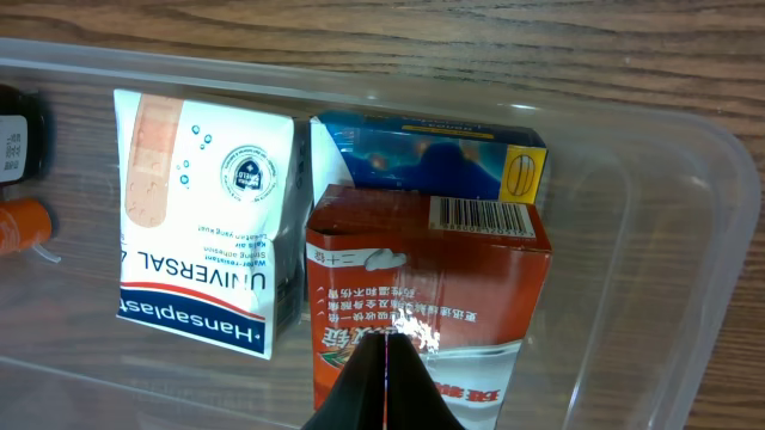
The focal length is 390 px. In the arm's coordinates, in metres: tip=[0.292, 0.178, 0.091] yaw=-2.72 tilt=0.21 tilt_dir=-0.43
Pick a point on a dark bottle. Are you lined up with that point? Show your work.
Dark bottle: at (22, 121)
Going straight down, the gripper lands at: (391, 300)
Gap right in the picture ≈ -0.199 m
Gap up in the picture ≈ 0.052 m
Picture right, in the arm's axes = (cos(yaw), sin(yaw)) = (cos(-2.72), sin(-2.72)) = (-0.912, -0.409)
Picture up, in the arm's axes = (-sin(yaw), cos(yaw)) = (0.409, -0.912)
Move = gap right * picture right + gap up * picture up = -0.199 * (-0.912, -0.409) + 0.052 * (0.409, -0.912) = (0.203, 0.034) m
Goal = tip + move = (0.292, 0.178) + (0.203, 0.034) = (0.495, 0.212) m
Distance to move = sqrt(0.203^2 + 0.034^2) = 0.206 m
Lined up (within 0.02 m)? 0.206 >= 0.02, so no
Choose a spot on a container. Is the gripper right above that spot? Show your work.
Container: at (652, 201)
Going straight down, the gripper lands at: (391, 300)
Gap right in the picture ≈ 0.107 m
Gap up in the picture ≈ 0.019 m
Picture right, in the arm's axes = (cos(yaw), sin(yaw)) = (cos(-2.72), sin(-2.72)) = (-0.912, -0.409)
Picture up, in the arm's axes = (-sin(yaw), cos(yaw)) = (0.409, -0.912)
Move = gap right * picture right + gap up * picture up = 0.107 * (-0.912, -0.409) + 0.019 * (0.409, -0.912) = (-0.090, -0.061) m
Goal = tip + move = (0.292, 0.178) + (-0.090, -0.061) = (0.202, 0.117) m
Distance to move = sqrt((-0.090)^2 + (-0.061)^2) = 0.109 m
Lined up (within 0.02 m)? 0.109 >= 0.02, so no
